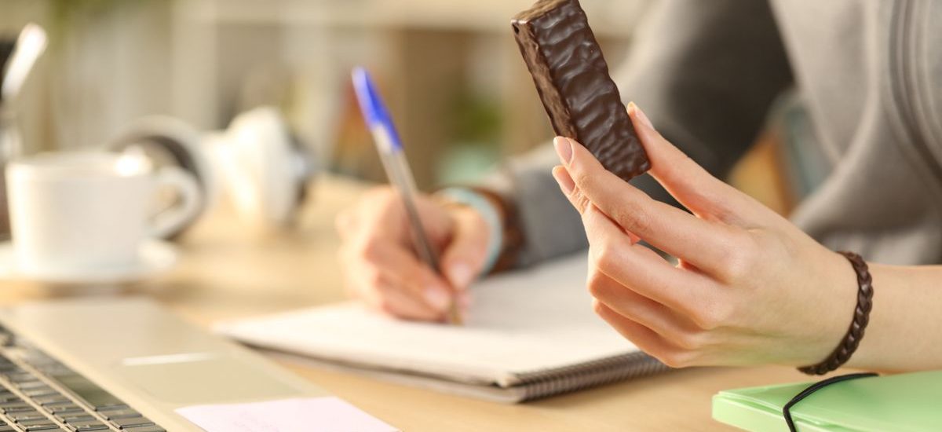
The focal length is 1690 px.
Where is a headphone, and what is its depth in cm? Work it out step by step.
Position in the image: (232, 163)
Endpoints: (118, 135), (306, 184)
Size in the image = sqrt((306 - 118)^2 + (184 - 135)^2) = 194 px
Actual size: about 14.5 cm
Depth = focal length * actual size / size in the image = 1690 * 14.5 / 194 = 126.3 cm
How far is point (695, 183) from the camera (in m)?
0.710
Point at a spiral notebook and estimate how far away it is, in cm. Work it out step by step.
Position in the image: (480, 352)
Endpoints: (220, 329), (664, 367)
Size in the image = sqrt((664 - 220)^2 + (367 - 329)^2) = 446 px
Actual size: about 23.0 cm
Depth = focal length * actual size / size in the image = 1690 * 23.0 / 446 = 87.2 cm
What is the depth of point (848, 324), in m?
0.726
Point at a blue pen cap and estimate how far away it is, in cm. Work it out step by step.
Position in the image: (373, 106)
Endpoints: (353, 68), (397, 149)
Size in the image = sqrt((397 - 353)^2 + (149 - 68)^2) = 92 px
Actual size: about 5.2 cm
Depth = focal length * actual size / size in the image = 1690 * 5.2 / 92 = 95.5 cm
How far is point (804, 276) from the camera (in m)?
0.700
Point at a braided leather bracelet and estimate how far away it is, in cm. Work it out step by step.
Position in the image: (854, 324)
Endpoints: (826, 372), (866, 262)
Size in the image = sqrt((866 - 826)^2 + (372 - 262)^2) = 117 px
Actual size: about 5.1 cm
Depth = focal length * actual size / size in the image = 1690 * 5.1 / 117 = 73.7 cm
